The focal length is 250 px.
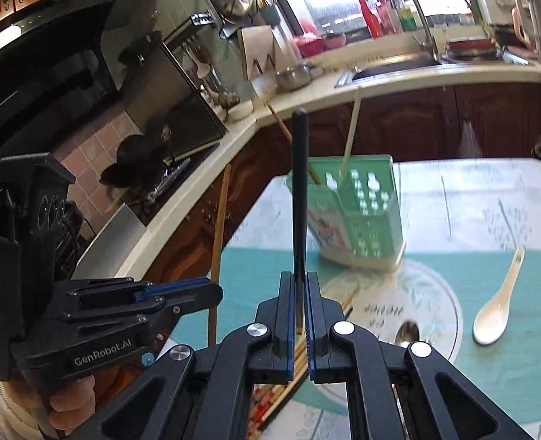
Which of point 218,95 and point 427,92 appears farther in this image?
point 218,95

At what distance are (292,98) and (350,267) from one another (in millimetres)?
799

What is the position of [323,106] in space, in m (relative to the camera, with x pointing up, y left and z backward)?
(0.386, -0.173, -0.761)

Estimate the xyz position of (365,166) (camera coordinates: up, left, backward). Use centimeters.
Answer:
(6.8, -12.0, -29.2)

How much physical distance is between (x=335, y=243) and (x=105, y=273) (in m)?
0.50

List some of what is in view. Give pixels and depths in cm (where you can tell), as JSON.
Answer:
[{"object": "white ceramic spoon", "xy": [495, 301], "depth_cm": 17.5}, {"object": "metal spoon", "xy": [405, 334], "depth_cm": 22.0}, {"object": "table", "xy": [487, 193], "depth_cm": 28.2}, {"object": "teal mat", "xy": [528, 346]}]

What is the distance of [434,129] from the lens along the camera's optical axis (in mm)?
642

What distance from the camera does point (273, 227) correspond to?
48.3cm

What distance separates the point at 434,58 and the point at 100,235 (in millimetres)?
1286

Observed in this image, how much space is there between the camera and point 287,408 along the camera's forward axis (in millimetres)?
220

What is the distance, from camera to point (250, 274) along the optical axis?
16.35 inches

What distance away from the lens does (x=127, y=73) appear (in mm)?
848

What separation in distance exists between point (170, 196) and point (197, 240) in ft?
0.47

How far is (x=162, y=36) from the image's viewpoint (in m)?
0.89

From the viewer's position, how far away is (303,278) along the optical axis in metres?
0.11

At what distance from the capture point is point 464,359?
16.3 cm

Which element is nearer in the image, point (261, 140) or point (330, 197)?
point (330, 197)

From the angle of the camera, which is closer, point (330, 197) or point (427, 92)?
point (330, 197)
